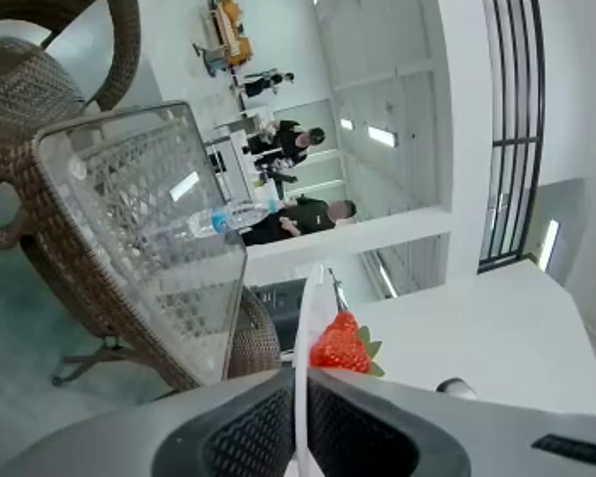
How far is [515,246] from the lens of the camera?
8.962 feet

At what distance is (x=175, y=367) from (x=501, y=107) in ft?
10.129

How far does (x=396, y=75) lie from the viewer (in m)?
2.701

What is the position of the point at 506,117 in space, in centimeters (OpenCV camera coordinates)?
(206.0, -120.5, 199.8)

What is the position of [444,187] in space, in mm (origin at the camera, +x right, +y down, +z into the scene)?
(1439, -509, 2317)

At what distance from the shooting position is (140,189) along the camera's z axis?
0.443 m

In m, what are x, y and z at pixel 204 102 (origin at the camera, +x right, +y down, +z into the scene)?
(-1.371, -2.011, 3.422)

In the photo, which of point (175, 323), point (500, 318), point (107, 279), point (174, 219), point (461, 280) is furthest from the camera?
point (461, 280)

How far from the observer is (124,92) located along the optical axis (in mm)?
600

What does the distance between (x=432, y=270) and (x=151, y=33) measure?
4.601 metres

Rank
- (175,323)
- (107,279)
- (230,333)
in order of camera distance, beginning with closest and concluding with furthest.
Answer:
1. (107,279)
2. (175,323)
3. (230,333)

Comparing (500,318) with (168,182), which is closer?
(168,182)

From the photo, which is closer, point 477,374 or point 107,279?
point 107,279

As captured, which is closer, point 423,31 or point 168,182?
point 168,182

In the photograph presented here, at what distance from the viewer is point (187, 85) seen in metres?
2.899

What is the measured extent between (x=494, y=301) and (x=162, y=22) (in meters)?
4.961

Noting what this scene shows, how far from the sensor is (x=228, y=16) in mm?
4387

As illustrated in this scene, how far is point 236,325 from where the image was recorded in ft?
3.604

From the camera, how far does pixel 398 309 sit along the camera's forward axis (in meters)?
2.649

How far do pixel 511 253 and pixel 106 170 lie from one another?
3949 millimetres

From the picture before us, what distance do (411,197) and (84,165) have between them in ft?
13.128

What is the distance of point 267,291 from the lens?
217.3 centimetres

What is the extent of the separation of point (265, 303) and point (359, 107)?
4435mm
